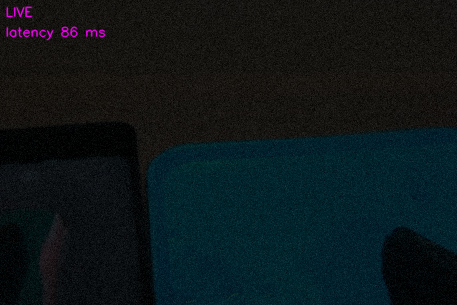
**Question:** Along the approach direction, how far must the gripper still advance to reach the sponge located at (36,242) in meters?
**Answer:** 0.126

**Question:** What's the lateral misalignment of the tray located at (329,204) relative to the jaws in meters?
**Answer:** 0.118 right

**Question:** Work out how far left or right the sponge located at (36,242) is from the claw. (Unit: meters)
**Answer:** 0.123 left

